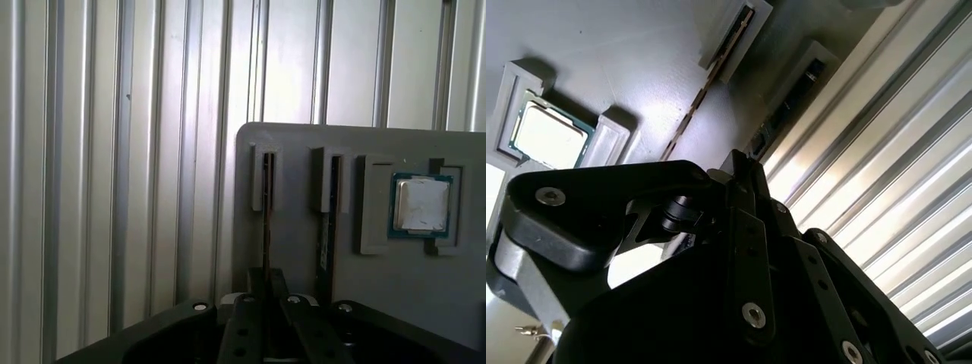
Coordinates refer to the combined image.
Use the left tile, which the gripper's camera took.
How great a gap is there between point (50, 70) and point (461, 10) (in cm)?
25.3

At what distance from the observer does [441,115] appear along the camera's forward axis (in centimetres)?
18.7

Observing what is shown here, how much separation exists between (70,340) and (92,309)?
23 mm

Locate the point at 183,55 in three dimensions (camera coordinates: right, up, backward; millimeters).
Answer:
(-36, 78, -178)

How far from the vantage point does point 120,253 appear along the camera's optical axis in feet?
0.59

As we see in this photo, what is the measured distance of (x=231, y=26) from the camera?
0.585 feet

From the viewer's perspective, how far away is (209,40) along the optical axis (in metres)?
0.18

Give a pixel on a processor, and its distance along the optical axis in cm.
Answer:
[422,203], 16.9 cm

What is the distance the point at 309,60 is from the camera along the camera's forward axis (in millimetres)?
181

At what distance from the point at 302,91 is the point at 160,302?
15.5 cm

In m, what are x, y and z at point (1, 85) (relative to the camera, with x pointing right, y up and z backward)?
(-0.141, 0.058, -0.172)

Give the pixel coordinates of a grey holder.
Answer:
(296, 228)

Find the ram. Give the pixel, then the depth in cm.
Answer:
(267, 220), 16.7 cm

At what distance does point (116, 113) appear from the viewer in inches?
6.97

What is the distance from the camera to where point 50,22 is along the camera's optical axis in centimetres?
17.3

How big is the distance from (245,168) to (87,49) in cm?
11.6

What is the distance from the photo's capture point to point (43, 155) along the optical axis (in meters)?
0.17
